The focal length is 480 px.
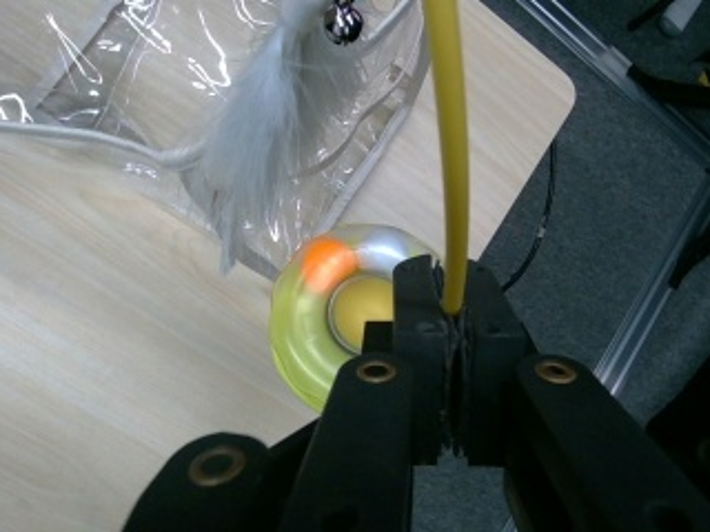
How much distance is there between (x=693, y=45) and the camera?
4.110 ft

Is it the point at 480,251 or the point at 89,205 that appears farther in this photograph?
the point at 480,251

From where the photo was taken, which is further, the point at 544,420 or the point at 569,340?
the point at 569,340

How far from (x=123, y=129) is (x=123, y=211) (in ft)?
0.217

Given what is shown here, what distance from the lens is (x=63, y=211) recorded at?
0.390 metres

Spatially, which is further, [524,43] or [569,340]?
[569,340]

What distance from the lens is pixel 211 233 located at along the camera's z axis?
15.99 inches

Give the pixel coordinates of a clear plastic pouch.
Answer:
(127,76)

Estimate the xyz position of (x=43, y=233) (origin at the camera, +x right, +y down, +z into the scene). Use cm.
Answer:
(-23.6, -2.5, 38.7)

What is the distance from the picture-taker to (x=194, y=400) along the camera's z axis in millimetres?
396

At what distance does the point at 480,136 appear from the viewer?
1.476ft

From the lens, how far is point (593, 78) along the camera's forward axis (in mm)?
1199

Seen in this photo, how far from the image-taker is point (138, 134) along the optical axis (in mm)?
402

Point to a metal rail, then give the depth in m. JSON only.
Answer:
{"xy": [653, 311], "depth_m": 1.186}

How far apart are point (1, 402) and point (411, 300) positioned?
0.403 m

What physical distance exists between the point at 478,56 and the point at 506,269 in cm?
75.6

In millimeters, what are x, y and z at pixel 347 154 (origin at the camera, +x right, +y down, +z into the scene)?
(-6, -98, 423)

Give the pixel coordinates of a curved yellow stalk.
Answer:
(449,142)

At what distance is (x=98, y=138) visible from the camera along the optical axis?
15.62 inches

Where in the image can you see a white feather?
(251, 134)

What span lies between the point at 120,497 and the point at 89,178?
24.8 centimetres
